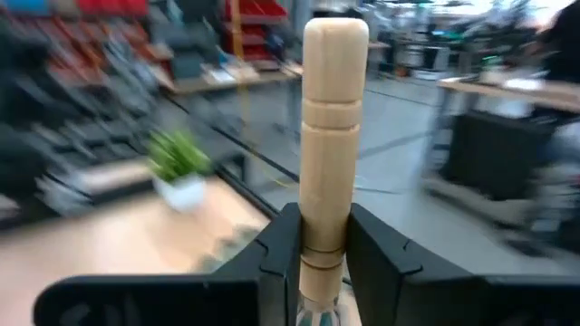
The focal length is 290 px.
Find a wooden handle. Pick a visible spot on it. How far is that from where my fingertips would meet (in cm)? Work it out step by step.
Where the fingertips would meet: at (319, 214), depth ~ 10.9 cm
Wooden handle: at (335, 35), depth ~ 7.1 cm
Ahead = object depth - fingertip depth = 7.1 - 10.9 = -3.8 cm
Right of the fingertips ~ 0.0 cm
Down from the fingertips ~ -5.0 cm
Straight-line distance = sqrt(ahead**2 + right**2 + down**2) = sqrt((-3.8)**2 + 0.0**2 + (-5.0)**2) = 6.3 cm
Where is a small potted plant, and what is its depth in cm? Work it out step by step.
Pixel: (179, 162)
Edge pixels: (176, 131), (185, 209)
Size in pixels = sqrt((185 - 176)**2 + (209 - 131)**2) = 79 px
True size ~ 16.1 cm
Depth = focal length * true size / size in pixels = 290 * 16.1 / 79 = 59.1 cm
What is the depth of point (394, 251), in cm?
6.8
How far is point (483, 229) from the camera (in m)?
1.95
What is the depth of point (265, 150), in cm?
309.8
